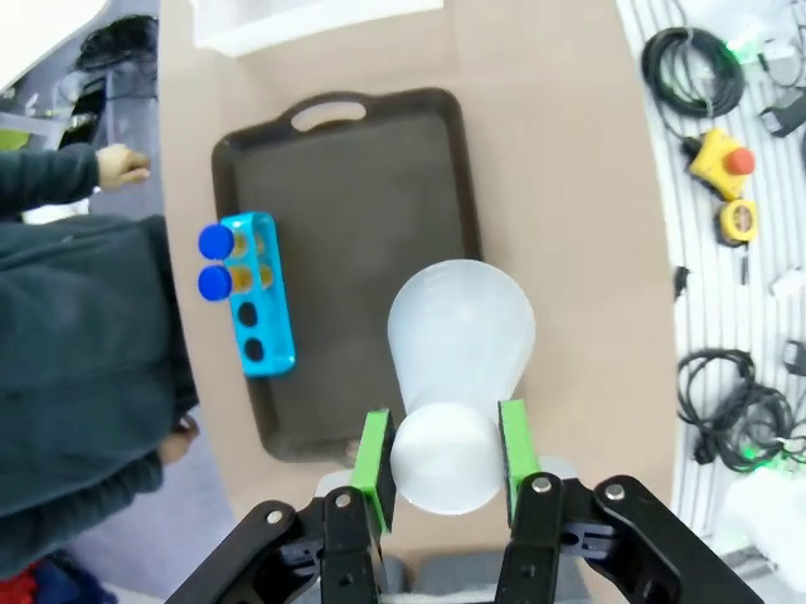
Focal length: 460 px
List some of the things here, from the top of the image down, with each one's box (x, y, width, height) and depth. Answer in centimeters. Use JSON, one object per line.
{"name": "coiled black cable", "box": [76, 15, 83, 58], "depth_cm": 132.1}
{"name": "coiled black cable", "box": [641, 28, 105, 110], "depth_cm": 52.6}
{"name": "dark brown tray", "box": [213, 89, 268, 373], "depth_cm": 49.1}
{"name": "yellow tape measure", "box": [719, 199, 38, 46], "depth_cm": 52.1}
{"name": "blue test tube rack", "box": [198, 213, 98, 165], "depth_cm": 45.2}
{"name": "white plastic bin", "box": [388, 260, 147, 255], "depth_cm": 20.0}
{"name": "black power adapter", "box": [782, 340, 24, 36], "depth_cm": 53.5}
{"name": "coiled black cable", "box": [678, 349, 128, 124], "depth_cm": 57.6}

